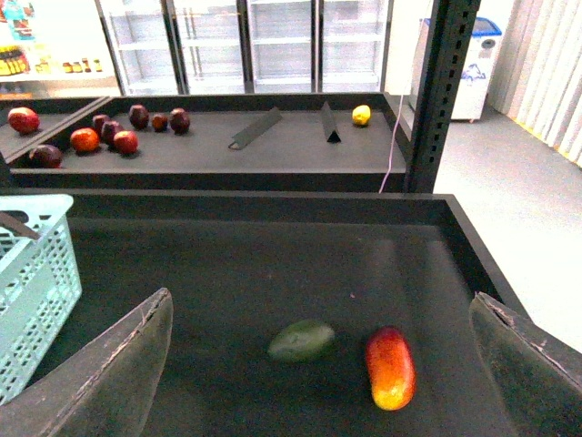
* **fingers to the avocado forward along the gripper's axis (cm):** 28.3
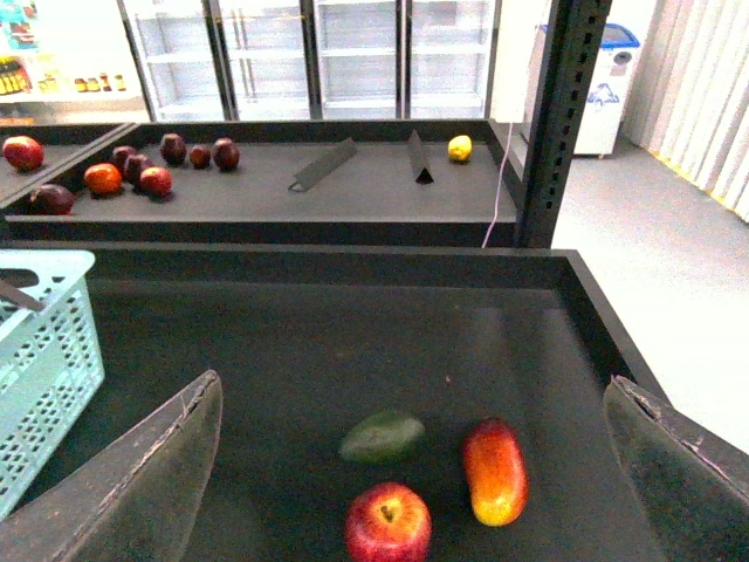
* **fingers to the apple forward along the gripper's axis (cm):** 17.6
